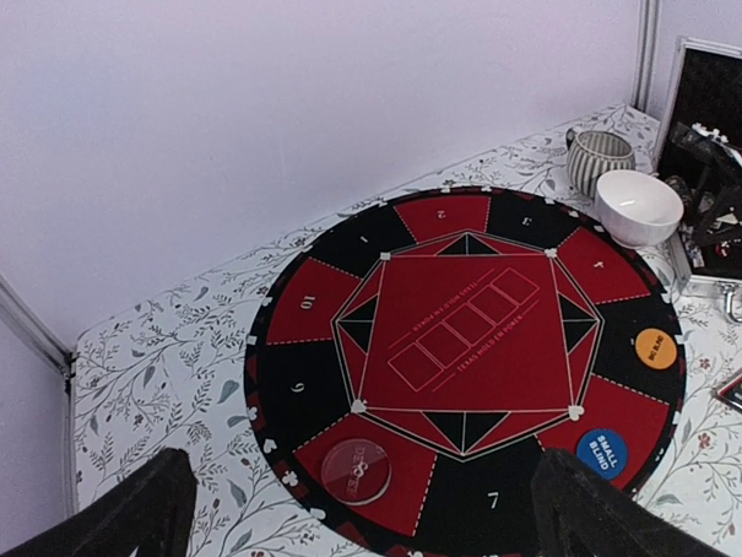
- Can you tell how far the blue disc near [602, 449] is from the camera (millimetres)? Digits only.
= 298
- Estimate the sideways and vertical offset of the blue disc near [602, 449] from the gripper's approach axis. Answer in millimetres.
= right: 207; down: 185
